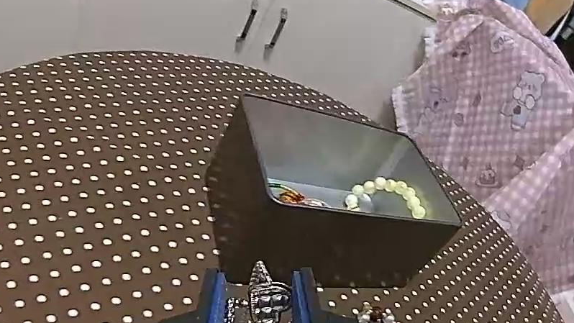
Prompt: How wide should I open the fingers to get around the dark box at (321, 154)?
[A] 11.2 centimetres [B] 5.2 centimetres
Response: [A]

